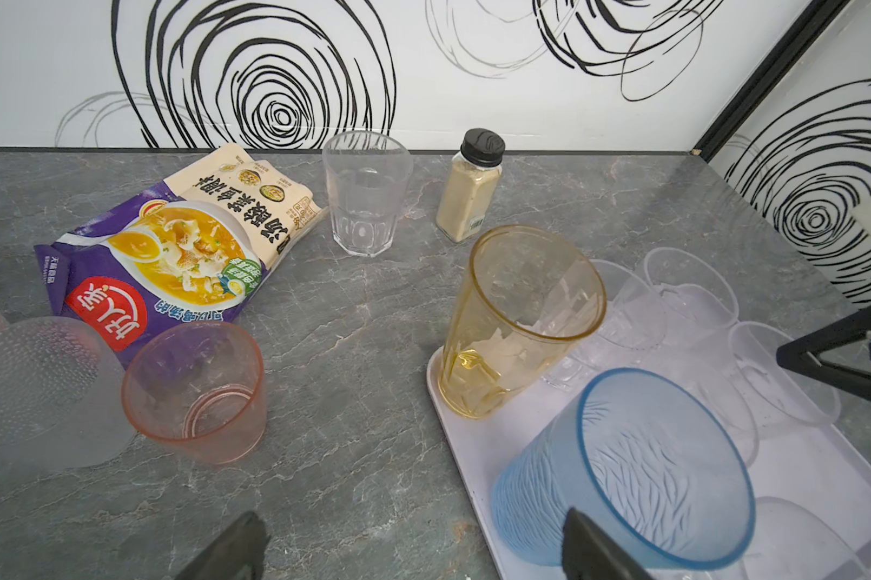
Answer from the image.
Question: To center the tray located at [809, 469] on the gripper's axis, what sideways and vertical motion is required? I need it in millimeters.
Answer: Right: 371 mm; down: 180 mm

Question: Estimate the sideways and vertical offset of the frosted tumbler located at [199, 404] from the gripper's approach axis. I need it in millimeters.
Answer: Left: 162 mm; down: 90 mm

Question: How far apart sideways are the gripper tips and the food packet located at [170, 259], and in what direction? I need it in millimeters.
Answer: Left: 214 mm

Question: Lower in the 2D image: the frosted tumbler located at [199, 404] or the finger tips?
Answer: The finger tips

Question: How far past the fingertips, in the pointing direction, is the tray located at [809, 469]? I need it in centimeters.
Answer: Around 17.9 cm

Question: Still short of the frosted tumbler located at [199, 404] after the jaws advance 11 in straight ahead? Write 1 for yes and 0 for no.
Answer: 0

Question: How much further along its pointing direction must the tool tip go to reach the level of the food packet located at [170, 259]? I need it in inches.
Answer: Around 10.0 in

